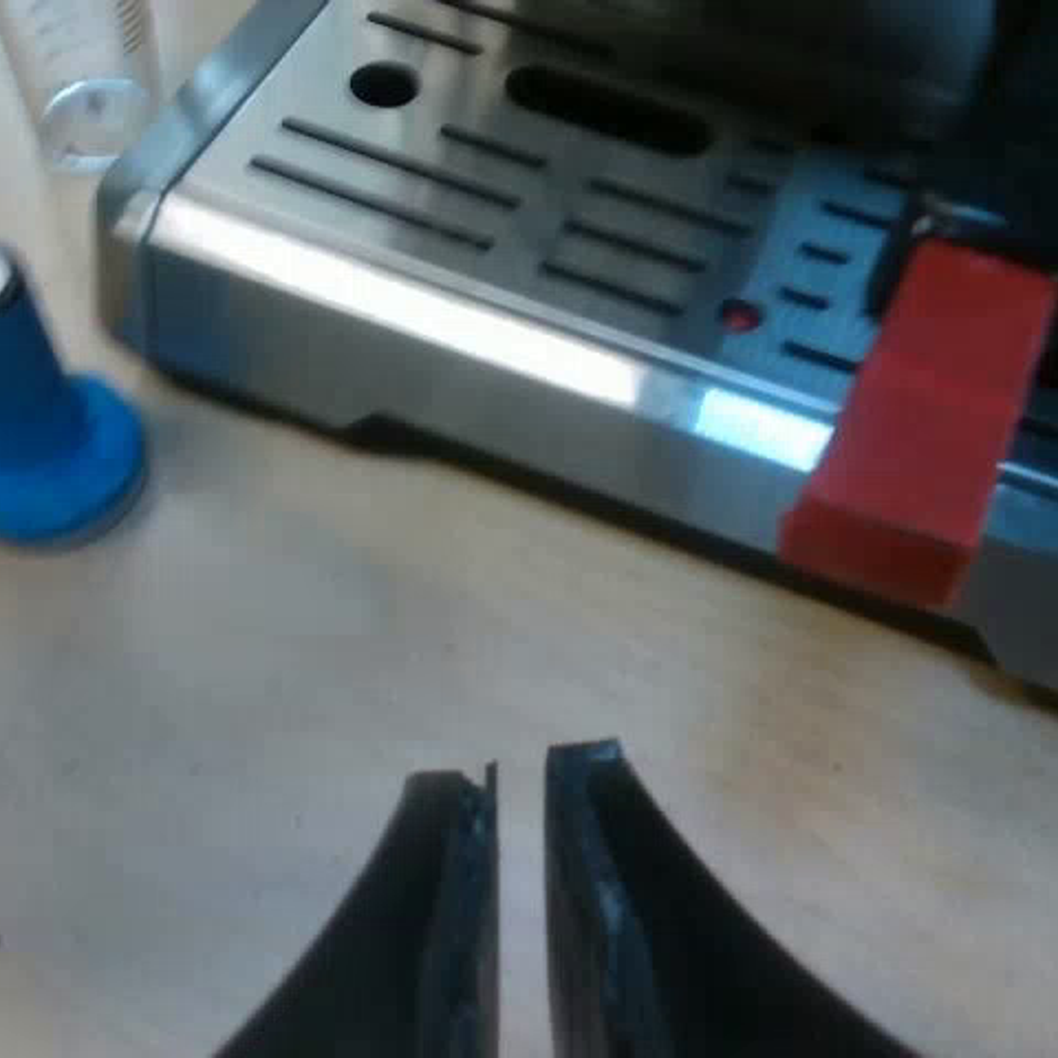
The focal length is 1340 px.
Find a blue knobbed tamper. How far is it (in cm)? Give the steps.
Location: (14, 419)
Endpoints: (13, 253), (49, 540)
Apparent size = sqrt((49 - 13)**2 + (540 - 253)**2) = 289 px
Actual size ~ 7.2 cm
Distance from the camera = focal length * actual size / apparent size = 1340 * 7.2 / 289 = 33.4 cm
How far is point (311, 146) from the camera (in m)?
0.340
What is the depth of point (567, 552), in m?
0.345
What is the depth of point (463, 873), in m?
0.094
